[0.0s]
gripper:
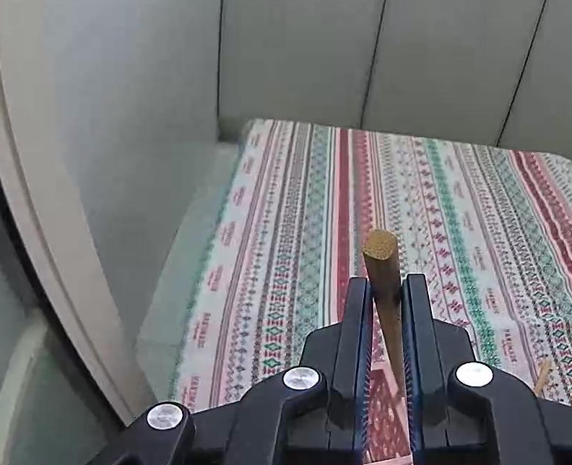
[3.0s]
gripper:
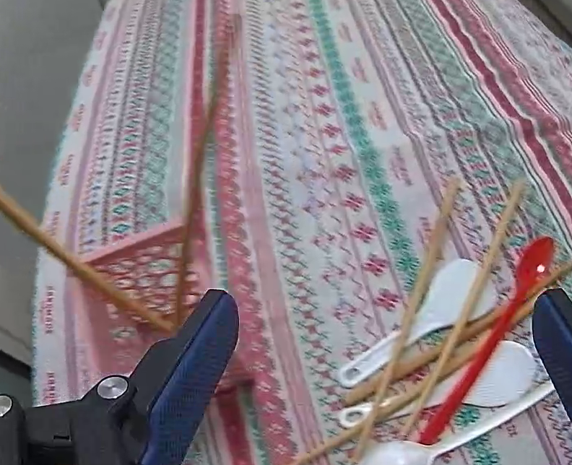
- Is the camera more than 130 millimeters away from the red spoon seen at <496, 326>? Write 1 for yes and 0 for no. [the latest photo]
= 1
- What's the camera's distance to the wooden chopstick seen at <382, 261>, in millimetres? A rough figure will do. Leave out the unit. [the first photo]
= 107
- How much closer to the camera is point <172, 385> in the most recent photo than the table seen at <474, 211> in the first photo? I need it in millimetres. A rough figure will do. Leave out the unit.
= 504
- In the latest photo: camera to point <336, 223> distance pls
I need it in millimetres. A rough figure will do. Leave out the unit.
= 345
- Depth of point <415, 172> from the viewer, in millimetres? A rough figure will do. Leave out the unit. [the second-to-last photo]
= 655
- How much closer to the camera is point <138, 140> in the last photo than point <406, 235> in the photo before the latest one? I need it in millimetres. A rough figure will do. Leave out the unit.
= 136
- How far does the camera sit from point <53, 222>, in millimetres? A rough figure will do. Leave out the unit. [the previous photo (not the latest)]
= 271
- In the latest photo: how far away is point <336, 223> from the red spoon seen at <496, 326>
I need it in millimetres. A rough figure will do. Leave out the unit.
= 145
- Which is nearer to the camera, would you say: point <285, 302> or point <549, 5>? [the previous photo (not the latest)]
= point <285, 302>
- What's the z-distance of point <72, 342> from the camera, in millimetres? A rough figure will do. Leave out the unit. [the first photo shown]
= 302
